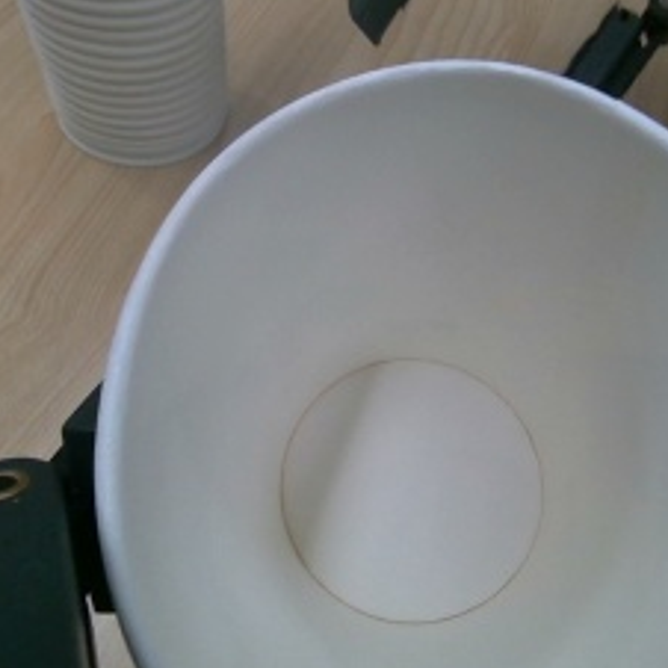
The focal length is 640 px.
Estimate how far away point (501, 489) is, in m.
0.13
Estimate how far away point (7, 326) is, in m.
0.22
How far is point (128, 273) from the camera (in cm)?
24.1
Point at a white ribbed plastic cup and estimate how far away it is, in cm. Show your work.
Position in the image: (128, 42)
Opposite edges: (45, 78), (226, 78)
Apparent size = 226 - 45 = 181 px
Real size ≈ 6.7 cm
Distance from the camera = focal length · real size / apparent size = 640 · 6.7 / 181 = 23.7 cm
